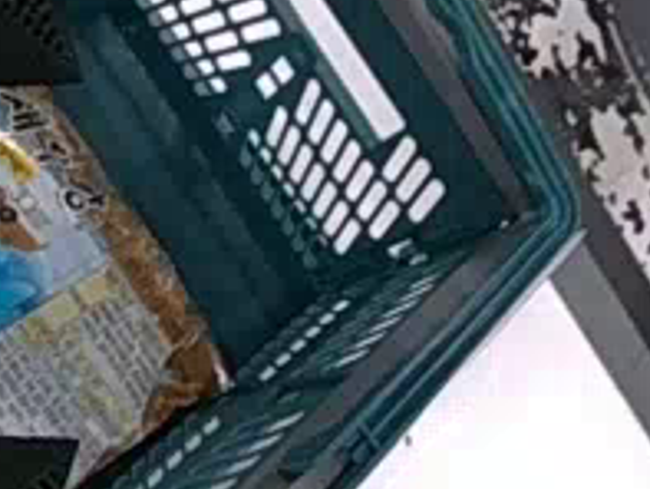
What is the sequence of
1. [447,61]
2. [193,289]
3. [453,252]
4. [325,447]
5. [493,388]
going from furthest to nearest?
1. [493,388]
2. [193,289]
3. [453,252]
4. [447,61]
5. [325,447]

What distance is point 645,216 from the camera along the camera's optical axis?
167.7 centimetres

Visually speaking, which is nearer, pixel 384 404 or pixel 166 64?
pixel 384 404

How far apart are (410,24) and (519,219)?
0.235ft

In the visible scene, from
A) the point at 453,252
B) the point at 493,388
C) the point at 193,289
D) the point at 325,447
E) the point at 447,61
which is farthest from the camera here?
the point at 493,388

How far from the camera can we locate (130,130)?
325 mm

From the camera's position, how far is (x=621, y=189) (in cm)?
165.6

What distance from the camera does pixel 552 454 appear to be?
40.8cm

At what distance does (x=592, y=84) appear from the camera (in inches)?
66.13

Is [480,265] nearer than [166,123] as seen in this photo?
Yes

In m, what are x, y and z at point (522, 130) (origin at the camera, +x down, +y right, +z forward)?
(-0.036, 0.062, 0.224)

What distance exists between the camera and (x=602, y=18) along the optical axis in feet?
5.742

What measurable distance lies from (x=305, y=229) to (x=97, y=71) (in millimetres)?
118

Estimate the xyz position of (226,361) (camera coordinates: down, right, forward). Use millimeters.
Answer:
(52, -44, 316)

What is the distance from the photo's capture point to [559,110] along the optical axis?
1.604 meters

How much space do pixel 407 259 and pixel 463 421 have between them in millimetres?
133

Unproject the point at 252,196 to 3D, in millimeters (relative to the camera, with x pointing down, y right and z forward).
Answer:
(-22, -34, 338)

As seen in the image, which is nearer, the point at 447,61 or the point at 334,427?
the point at 334,427

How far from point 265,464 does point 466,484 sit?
0.226m

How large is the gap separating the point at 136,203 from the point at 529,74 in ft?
4.632

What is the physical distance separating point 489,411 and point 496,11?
1.352m

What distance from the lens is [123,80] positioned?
328 mm

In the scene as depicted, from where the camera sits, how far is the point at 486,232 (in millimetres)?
248
